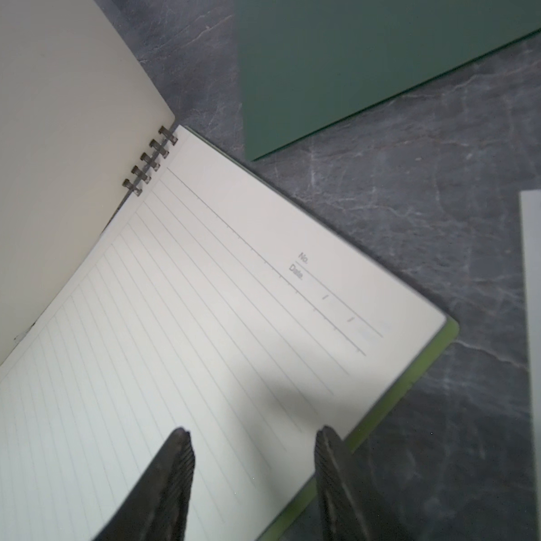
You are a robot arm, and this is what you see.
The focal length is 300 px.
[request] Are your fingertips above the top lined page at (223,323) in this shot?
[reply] no
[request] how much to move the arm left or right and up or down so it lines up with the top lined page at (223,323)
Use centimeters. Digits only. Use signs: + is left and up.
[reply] (+1.4, +0.8)
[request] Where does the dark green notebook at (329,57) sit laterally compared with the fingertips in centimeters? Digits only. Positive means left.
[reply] -3.9
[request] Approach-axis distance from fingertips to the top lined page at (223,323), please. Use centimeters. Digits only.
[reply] 4.8
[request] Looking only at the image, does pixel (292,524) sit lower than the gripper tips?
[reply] yes
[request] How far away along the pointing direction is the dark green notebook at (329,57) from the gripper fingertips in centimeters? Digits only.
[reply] 12.7
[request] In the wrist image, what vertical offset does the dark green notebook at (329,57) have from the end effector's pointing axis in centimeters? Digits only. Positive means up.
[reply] +11.0
